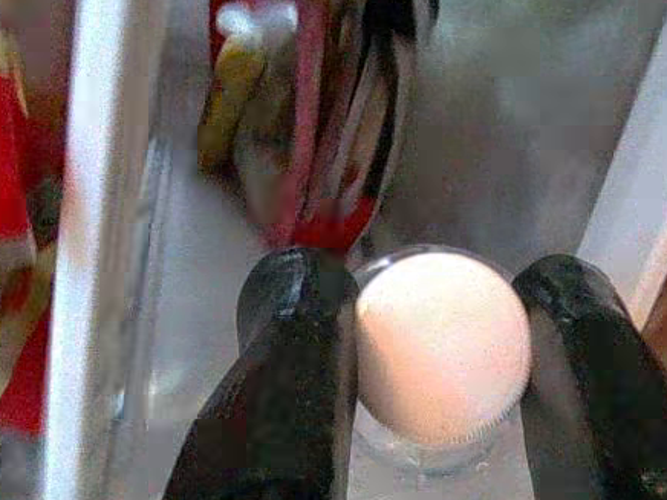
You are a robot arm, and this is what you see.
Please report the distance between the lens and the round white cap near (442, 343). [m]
0.088 m
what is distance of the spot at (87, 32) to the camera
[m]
0.105 m
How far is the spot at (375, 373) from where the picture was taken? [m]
0.088 m
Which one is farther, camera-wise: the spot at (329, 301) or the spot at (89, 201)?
the spot at (89, 201)
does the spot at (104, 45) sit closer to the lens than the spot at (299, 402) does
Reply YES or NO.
NO
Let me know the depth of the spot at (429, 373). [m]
0.087 m
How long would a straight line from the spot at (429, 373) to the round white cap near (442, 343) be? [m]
0.005 m
